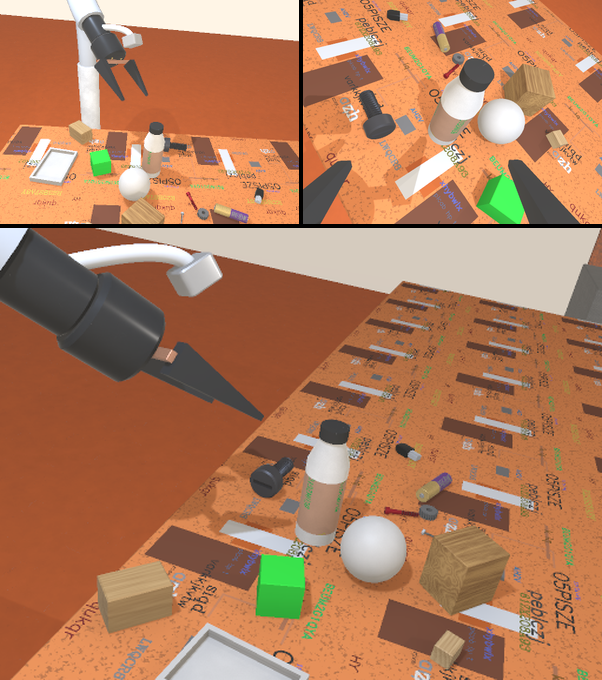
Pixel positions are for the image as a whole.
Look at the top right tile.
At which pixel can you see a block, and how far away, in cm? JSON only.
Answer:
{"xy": [502, 201], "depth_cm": 22.3}

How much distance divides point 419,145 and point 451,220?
0.336 ft

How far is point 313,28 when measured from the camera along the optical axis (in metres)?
0.316

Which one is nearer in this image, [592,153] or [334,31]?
[334,31]

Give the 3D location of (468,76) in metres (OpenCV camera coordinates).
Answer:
(0.014, -0.031, 0.172)

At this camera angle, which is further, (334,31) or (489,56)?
(489,56)

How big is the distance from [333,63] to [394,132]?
14.9cm

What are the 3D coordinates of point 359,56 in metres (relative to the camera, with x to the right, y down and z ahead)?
(-0.153, -0.089, 0.314)

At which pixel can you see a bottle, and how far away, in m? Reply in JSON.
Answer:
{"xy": [460, 101], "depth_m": 0.194}

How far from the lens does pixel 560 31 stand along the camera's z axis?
21.48 inches

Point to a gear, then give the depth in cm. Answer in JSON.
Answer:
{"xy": [458, 58], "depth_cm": 36.7}

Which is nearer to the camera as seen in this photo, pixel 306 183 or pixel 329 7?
pixel 329 7

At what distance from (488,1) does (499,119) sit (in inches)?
15.50

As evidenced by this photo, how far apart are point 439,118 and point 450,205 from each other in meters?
0.112

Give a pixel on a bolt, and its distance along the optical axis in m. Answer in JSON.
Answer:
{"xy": [377, 122], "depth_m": 0.229}

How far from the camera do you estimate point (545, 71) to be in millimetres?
333

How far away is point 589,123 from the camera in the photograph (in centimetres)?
39.5

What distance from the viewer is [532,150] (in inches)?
12.69

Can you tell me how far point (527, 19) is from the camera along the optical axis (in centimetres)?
52.9

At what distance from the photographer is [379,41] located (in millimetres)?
343

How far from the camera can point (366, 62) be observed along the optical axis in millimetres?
313

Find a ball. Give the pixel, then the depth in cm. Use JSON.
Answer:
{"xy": [501, 121], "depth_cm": 25.7}
